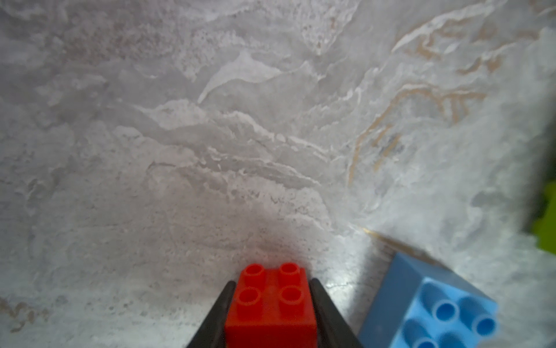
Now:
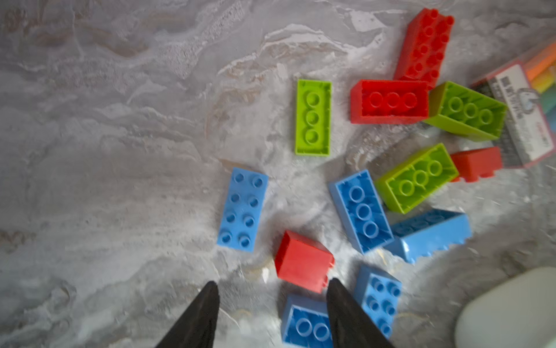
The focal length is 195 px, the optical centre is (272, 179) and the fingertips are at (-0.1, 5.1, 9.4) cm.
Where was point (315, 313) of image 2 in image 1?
out of view
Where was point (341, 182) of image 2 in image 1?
out of view
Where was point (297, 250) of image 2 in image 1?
out of view
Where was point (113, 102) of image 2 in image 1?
[172, 95]
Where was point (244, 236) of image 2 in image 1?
out of view
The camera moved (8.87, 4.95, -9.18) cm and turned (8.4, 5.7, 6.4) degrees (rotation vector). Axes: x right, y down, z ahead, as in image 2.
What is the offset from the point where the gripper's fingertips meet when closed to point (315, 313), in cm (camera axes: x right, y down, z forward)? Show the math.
In image 1: out of view, so can't triangulate
Estimated depth ≈ 16.9 cm
Right of the camera ≈ 3.8 cm
Down from the camera ≈ 10.8 cm
From the fingertips = (right, down, depth) - fingertips = (3.8, 10.8, 16.9) - (-0.1, 5.1, 9.4) = (3.9, 5.7, 7.5) cm
Would closing now pinch that exact spot? no
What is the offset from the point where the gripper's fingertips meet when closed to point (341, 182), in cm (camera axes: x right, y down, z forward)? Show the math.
In image 1: out of view, so can't triangulate
Estimated depth ≈ 16.9 cm
Right of the camera = (x - centre x) × depth / focal length = (341 - 272) × 16.9 / 195 = 6.0 cm
Down from the camera = (y - centre y) × depth / focal length = (182 - 179) × 16.9 / 195 = 0.3 cm
From the fingertips = (right, down, depth) - fingertips = (6.0, 0.3, 16.9) - (-0.1, 5.1, 9.4) = (6.1, -4.8, 7.5) cm
Would closing now pinch that exact spot? no
